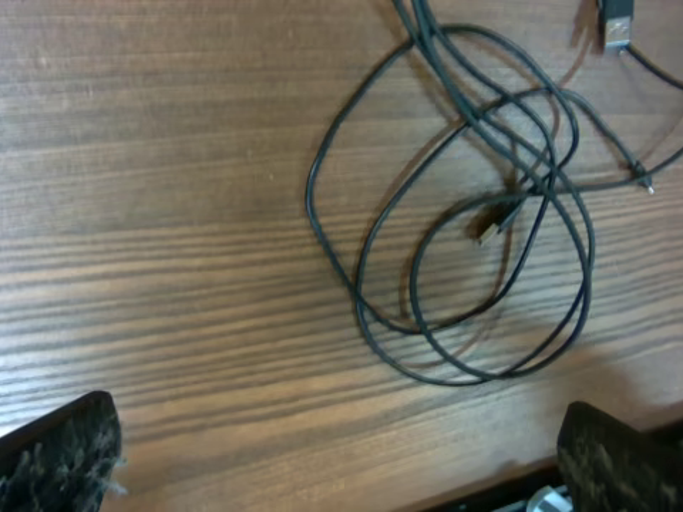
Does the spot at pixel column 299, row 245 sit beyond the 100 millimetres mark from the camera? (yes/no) Yes
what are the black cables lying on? a brown tabletop
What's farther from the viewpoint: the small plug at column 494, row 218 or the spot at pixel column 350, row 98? The small plug at column 494, row 218 is more distant.
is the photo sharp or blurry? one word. blurry
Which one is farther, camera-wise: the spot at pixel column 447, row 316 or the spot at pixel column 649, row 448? The spot at pixel column 447, row 316 is more distant.
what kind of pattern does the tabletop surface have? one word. woodgrain
